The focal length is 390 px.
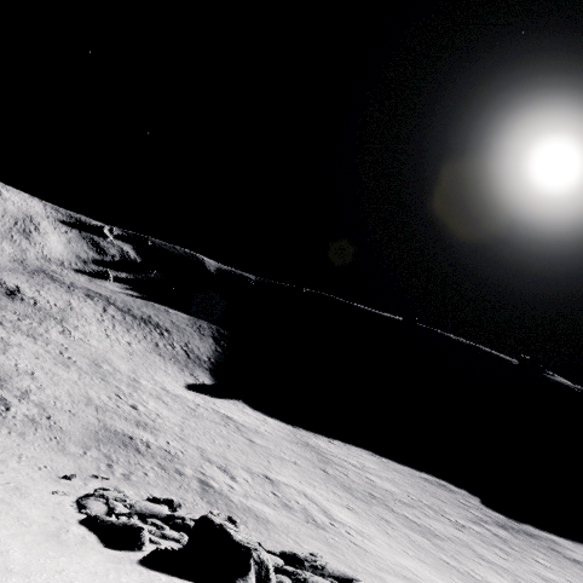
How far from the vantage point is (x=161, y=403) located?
33.9 meters

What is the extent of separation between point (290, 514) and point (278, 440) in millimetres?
17047

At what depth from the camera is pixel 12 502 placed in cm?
1051

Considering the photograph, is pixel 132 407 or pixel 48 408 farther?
pixel 132 407

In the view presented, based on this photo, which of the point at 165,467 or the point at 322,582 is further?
the point at 165,467

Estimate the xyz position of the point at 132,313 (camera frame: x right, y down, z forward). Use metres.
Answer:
(-27.50, 3.84, 66.36)

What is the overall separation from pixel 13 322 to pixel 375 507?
37577mm

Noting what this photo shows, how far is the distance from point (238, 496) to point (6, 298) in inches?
1632

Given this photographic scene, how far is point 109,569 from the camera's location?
810cm

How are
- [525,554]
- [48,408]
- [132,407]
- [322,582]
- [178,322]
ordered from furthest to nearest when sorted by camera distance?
1. [178,322]
2. [525,554]
3. [132,407]
4. [48,408]
5. [322,582]

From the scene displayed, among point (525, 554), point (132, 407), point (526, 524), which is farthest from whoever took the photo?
point (526, 524)

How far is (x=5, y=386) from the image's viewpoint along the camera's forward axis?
2349cm

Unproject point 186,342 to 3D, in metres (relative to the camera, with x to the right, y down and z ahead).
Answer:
(-18.05, 8.80, 66.50)

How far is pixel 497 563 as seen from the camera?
27214 mm

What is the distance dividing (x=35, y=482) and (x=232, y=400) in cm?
3913

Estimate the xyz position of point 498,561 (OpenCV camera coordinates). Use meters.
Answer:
(14.15, 18.47, 27.55)

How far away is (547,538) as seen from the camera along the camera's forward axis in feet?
123

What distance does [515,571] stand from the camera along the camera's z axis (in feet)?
88.3

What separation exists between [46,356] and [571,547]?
50.3 metres

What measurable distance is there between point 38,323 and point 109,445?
93.1ft

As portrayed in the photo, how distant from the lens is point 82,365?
114 feet

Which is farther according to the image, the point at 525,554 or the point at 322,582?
the point at 525,554

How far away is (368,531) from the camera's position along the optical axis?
76.1 feet
